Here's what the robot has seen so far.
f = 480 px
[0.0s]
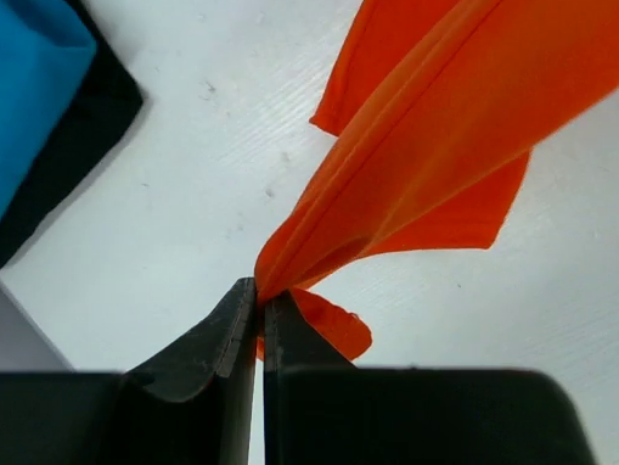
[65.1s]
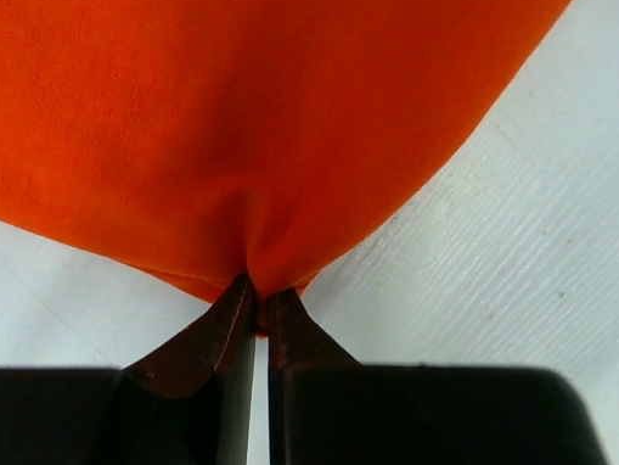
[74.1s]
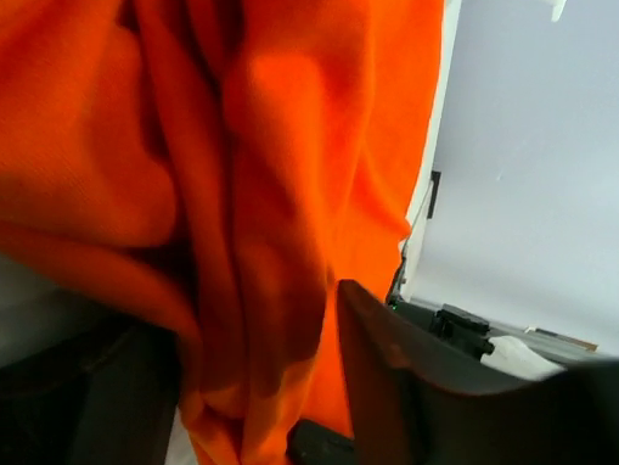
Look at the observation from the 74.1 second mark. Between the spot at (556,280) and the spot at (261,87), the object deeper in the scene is the spot at (556,280).
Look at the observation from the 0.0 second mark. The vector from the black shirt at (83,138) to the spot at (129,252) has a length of 11 centimeters.
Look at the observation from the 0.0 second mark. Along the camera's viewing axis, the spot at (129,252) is 40 centimeters out.
